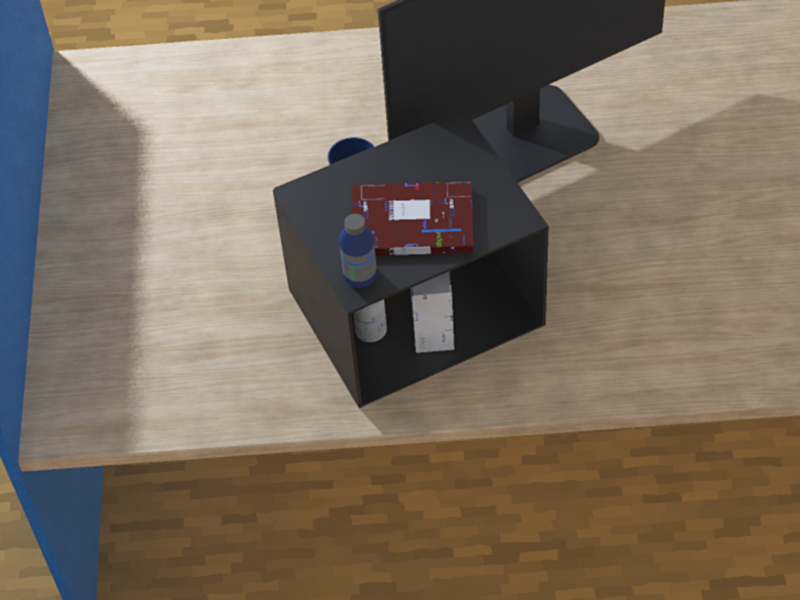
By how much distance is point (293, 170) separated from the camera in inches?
126.75

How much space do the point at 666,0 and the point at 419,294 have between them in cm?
179.6

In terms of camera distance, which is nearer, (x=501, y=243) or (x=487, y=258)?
(x=501, y=243)

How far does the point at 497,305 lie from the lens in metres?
3.01

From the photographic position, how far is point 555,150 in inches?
126.17

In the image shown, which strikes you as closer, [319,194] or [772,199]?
[319,194]

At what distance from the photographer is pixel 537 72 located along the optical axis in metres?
3.11

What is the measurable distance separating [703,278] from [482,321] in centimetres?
38.6

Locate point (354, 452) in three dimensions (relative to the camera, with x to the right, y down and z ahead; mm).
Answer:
(-93, 310, 3633)

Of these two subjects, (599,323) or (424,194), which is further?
(599,323)

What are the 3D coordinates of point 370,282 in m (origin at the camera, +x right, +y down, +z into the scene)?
(-0.045, -0.027, 2.723)

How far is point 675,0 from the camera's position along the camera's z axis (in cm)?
435.8

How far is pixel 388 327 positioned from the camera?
2995 millimetres

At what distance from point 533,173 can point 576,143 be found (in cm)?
10.3

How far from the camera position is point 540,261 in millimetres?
2862

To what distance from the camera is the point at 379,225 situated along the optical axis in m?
2.77

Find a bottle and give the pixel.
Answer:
(357, 252)

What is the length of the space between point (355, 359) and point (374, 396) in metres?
0.14
